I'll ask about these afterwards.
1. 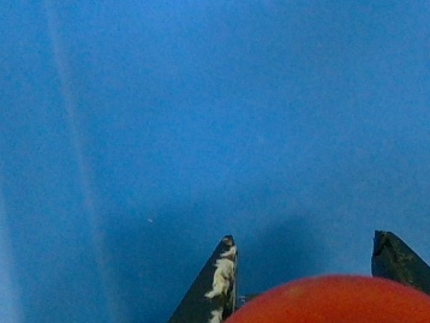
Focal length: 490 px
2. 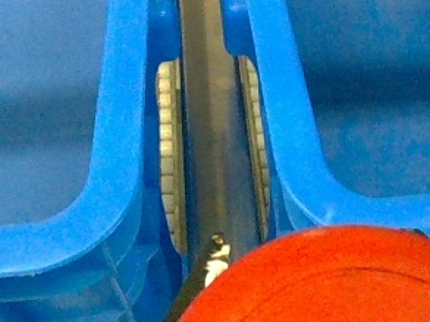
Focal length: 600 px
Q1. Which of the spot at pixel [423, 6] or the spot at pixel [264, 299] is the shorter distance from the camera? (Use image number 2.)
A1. spot at pixel [264, 299]

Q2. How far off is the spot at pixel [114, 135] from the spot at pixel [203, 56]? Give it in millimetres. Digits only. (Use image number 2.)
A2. 229

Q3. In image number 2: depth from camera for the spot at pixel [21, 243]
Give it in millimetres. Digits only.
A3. 158

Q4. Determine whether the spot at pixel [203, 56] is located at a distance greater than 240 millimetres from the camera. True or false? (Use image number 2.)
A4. true

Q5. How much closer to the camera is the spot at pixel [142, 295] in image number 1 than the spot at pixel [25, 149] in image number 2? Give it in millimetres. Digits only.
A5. 263

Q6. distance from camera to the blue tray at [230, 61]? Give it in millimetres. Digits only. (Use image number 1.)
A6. 131

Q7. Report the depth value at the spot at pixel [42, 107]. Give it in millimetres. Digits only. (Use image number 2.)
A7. 394

